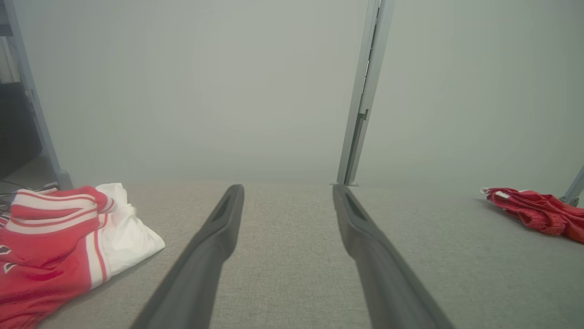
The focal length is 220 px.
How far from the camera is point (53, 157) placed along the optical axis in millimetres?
714

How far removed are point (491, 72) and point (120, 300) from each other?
102.5 centimetres

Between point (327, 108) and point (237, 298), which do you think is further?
point (327, 108)

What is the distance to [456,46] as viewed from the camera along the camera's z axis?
646 mm

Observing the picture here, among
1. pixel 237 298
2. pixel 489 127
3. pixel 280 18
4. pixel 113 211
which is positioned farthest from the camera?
pixel 489 127

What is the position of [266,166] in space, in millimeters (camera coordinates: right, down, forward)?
(-89, -26, 772)

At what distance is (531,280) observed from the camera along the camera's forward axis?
26.8 cm

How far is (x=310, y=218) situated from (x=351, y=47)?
1.746 ft

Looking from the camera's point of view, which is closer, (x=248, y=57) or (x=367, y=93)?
(x=248, y=57)

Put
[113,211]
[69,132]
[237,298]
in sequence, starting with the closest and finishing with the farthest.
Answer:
[237,298]
[113,211]
[69,132]

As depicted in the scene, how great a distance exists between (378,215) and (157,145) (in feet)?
2.274

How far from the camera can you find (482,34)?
2.073ft

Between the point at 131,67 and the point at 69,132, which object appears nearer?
the point at 131,67

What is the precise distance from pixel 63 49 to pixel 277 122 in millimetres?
632

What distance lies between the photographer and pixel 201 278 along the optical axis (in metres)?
0.061

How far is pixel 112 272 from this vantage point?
22.8cm

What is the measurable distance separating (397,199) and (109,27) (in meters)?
0.842

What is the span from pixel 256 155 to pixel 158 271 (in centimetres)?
53.3

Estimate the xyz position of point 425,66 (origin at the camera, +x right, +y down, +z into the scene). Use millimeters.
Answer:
(407, -326, 669)

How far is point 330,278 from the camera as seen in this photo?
25.4 centimetres

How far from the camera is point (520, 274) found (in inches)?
10.89

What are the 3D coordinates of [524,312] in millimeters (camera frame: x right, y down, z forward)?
(257, 154, 229)

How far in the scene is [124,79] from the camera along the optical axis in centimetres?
63.1
